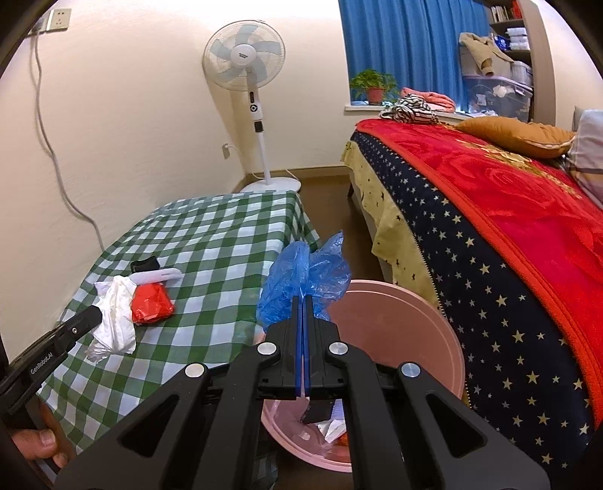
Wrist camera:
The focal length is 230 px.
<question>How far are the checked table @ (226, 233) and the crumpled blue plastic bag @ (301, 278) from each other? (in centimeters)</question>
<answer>34.9 cm</answer>
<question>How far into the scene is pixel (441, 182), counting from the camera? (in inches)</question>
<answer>11.2 in</answer>
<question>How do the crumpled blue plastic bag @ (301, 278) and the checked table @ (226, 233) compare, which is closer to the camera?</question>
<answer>the crumpled blue plastic bag</answer>
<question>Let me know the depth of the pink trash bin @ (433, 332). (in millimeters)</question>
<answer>256 mm</answer>
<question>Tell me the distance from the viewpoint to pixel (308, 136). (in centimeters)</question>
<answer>143.0 cm</answer>
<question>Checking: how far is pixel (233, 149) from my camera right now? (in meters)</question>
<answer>1.365 m</answer>
